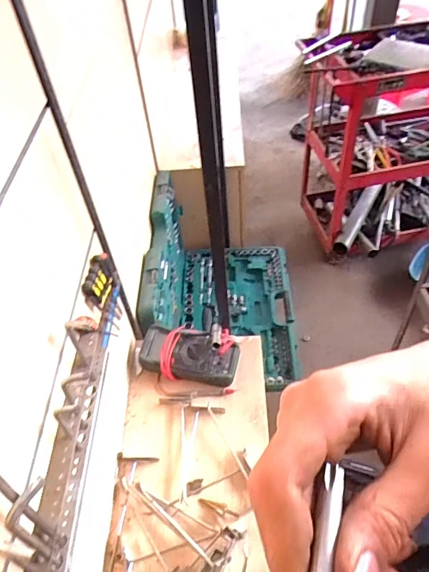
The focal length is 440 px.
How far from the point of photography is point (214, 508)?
0.760 meters

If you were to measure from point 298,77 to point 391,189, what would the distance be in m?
1.051

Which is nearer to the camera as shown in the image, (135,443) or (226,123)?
(135,443)

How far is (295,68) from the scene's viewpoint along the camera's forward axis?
2.489m

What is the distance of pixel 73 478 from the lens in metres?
0.569

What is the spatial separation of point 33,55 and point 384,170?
1368 millimetres

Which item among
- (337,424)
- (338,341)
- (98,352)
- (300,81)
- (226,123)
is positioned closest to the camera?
(337,424)

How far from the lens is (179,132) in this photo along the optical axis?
1.371m

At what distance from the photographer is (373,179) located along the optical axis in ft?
5.384

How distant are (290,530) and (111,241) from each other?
5.805ft

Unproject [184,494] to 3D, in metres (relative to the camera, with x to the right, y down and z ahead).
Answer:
(-0.053, 0.365, 0.778)

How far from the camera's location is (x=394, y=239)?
182.0 cm

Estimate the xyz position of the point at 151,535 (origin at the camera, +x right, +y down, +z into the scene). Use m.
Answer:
(-0.105, 0.417, 0.742)

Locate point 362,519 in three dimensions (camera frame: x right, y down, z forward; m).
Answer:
(0.050, 0.079, 0.150)

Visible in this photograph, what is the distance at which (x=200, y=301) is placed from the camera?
5.059ft

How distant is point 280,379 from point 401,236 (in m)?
0.905

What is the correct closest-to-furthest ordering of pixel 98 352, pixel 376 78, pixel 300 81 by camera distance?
1. pixel 98 352
2. pixel 376 78
3. pixel 300 81

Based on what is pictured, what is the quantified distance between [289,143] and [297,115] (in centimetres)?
20.6

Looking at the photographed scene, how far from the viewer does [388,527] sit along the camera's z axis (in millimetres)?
150

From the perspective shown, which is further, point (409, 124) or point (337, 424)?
point (409, 124)

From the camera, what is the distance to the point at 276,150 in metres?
2.546

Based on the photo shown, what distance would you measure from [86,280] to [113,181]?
3.272ft

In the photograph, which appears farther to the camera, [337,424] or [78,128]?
[78,128]
